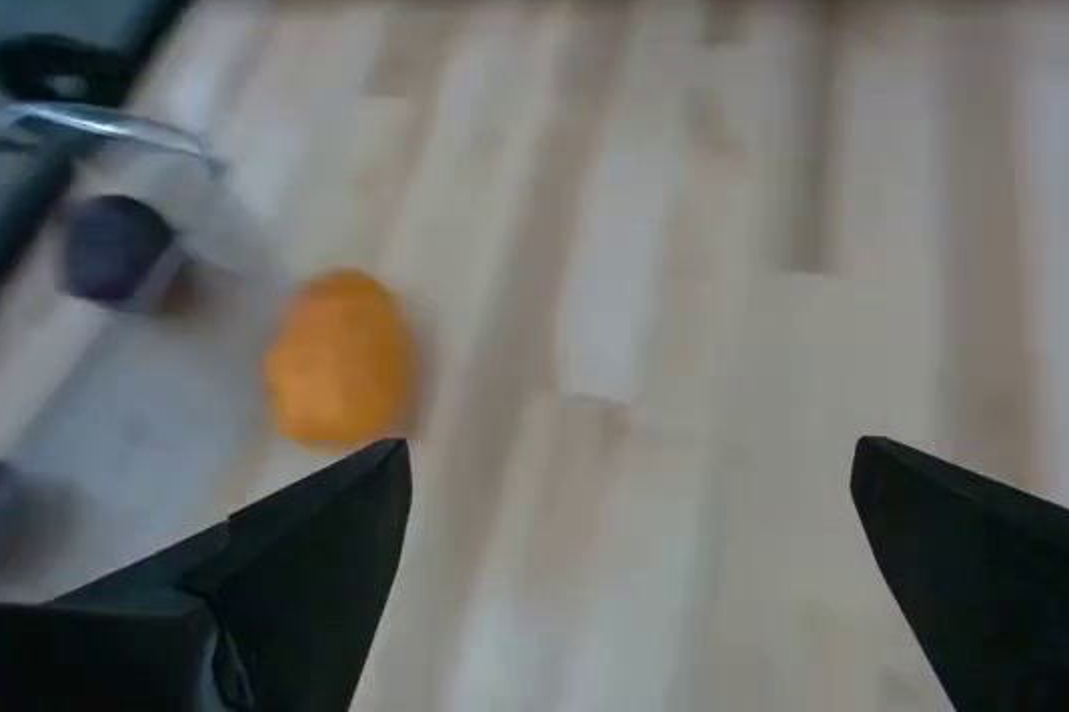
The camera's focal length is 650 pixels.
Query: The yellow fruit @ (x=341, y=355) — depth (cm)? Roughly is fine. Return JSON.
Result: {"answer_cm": 28}
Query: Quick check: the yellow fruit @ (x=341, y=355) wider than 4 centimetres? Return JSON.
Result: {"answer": true}
